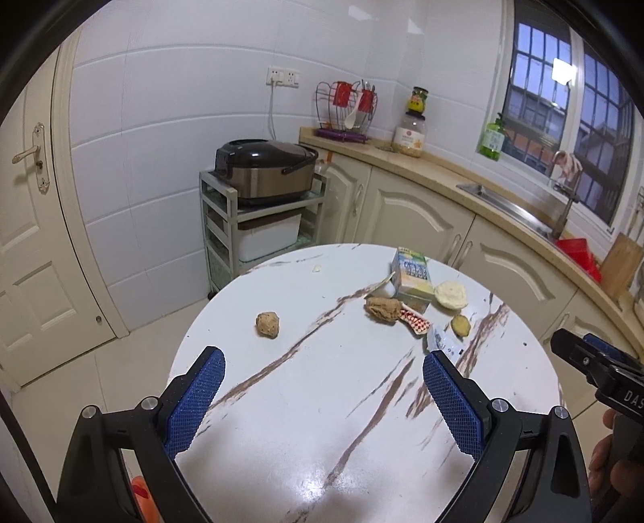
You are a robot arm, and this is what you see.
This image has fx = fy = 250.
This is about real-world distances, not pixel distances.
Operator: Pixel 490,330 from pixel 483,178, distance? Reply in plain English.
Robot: Roughly 107.7 centimeters.
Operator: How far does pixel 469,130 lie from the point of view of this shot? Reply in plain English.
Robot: It's about 102.9 centimeters away.
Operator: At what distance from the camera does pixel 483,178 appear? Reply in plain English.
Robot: Depth: 108.3 centimeters.
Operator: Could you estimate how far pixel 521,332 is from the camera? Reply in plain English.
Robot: Looks like 39.0 centimeters.
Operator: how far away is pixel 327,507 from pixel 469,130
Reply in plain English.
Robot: Approximately 151.9 centimeters.
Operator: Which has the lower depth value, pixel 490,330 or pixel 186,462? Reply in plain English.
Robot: Pixel 186,462 is nearer the lens.
